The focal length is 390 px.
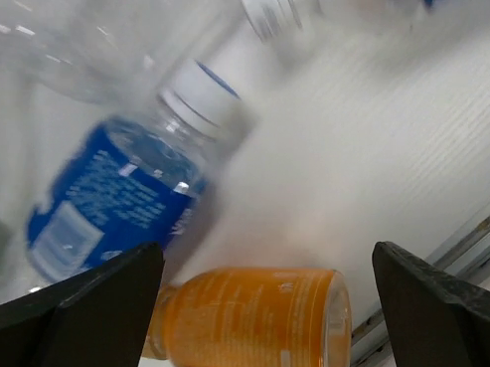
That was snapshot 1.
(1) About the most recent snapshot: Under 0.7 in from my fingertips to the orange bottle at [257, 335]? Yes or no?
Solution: no
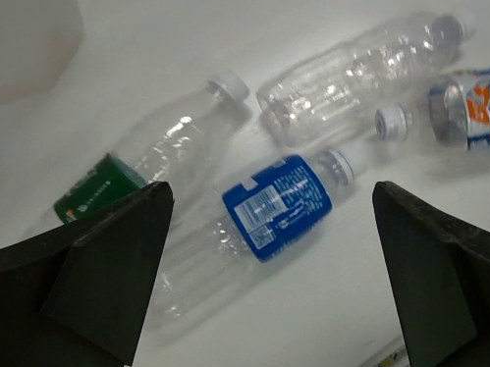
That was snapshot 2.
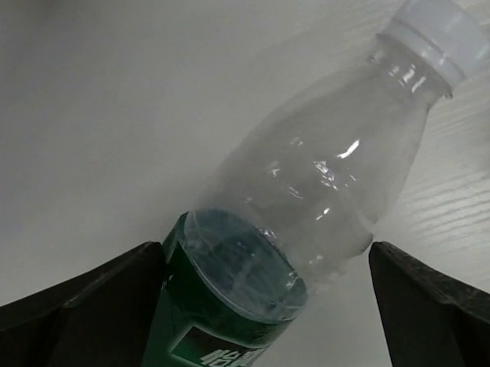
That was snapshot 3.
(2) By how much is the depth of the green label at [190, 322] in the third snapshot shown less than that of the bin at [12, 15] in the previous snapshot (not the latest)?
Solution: 5.4 in
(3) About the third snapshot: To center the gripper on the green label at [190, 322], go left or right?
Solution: left
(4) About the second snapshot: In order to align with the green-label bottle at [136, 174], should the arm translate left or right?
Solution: left
